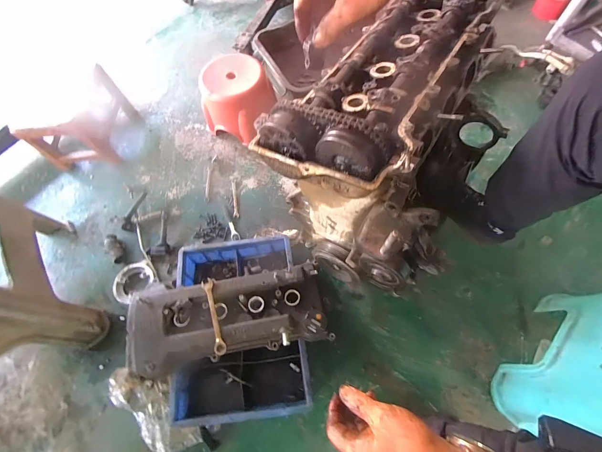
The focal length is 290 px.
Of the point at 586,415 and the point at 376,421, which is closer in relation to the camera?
the point at 376,421

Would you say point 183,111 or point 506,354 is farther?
point 183,111

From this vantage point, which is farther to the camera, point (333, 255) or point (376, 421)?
point (333, 255)

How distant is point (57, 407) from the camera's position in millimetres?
739

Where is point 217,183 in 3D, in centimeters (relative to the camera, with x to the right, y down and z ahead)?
(-29.8, -15.3, 101.6)

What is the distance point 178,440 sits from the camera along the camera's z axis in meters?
0.68

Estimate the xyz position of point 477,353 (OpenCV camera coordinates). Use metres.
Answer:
(0.463, 0.335, 0.750)

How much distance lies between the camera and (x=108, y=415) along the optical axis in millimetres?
727

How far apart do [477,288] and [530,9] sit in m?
1.34

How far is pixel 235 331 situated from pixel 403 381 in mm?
457

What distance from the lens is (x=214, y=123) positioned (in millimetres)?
1060

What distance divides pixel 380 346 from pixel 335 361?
129 millimetres

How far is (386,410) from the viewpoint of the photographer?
27.7 cm

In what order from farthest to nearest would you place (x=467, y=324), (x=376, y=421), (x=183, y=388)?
(x=467, y=324) → (x=183, y=388) → (x=376, y=421)

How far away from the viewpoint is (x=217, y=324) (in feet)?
2.11

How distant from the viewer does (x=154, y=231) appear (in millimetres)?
922

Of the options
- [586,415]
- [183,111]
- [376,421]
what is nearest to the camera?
[376,421]

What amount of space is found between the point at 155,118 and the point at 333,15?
107.6cm

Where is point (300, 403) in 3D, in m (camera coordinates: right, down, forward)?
(-0.002, 0.407, 0.654)

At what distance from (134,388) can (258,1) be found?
5.794 ft

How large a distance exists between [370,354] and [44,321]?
793 mm

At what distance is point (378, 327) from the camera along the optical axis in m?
0.79

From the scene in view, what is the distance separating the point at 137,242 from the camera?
960 millimetres
